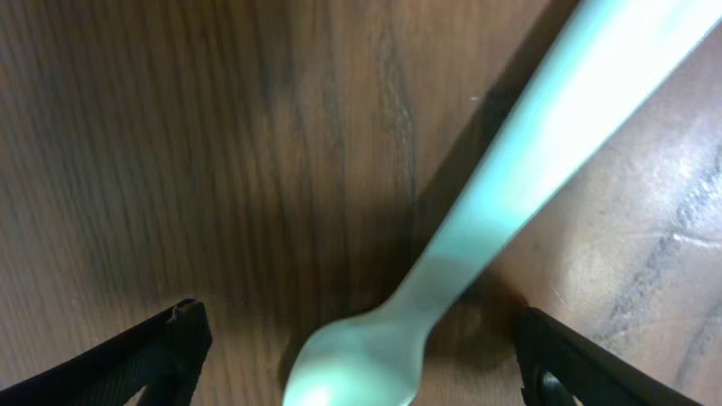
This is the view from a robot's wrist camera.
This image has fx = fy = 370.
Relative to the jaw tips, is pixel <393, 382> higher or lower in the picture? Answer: Lower.
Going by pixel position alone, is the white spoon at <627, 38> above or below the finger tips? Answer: Above.
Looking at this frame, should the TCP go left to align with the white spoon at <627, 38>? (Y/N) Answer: N.
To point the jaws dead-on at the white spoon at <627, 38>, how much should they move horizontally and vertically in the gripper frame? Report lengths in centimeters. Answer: right: 5.2, then up: 7.1
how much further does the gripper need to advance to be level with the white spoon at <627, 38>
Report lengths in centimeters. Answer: 0.5
